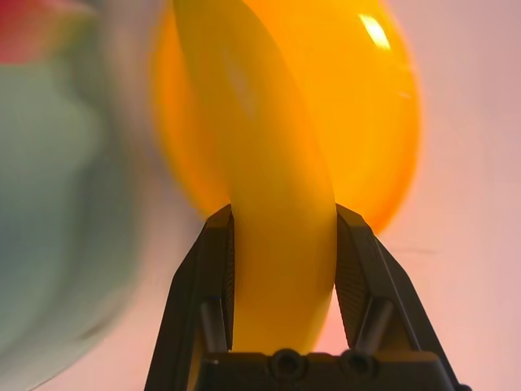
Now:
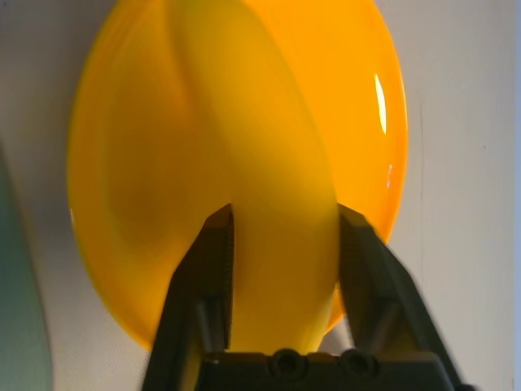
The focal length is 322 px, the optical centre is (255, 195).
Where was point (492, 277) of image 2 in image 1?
out of view
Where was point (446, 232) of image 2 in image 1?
[512, 199]
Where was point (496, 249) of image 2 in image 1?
out of view
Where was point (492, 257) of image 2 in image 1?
out of view
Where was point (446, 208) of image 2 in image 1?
[511, 173]
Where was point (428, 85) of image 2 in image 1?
[484, 47]
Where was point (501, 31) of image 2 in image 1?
out of view
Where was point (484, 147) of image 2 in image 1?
out of view
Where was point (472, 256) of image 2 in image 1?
out of view
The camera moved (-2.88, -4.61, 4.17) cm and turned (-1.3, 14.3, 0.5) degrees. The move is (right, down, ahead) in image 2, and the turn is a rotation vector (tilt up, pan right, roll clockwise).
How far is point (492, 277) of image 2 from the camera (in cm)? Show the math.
Same point in image 1: out of view, so can't triangulate
Estimated depth ≈ 46.2 cm
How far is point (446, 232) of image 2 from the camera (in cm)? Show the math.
Same point in image 1: (512, 199)
Lens distortion: small
Without the rotation = (512, 199) rotated by (1.3, -14.3, -0.5) degrees = (400, 190)
Parallax in x = 400 − 446 = -46 px
Pixels from centre = 400 − 255 = 145 px
Depth = (focal length × move right − pixels from centre × move ahead) ÷ parallax = (322 × (-2.88) − 145 × 4.17) ÷ (-46) = (-927.36 − 604.65) ÷ (-46) = -1532.01 ÷ (-46) = 33.3 cm
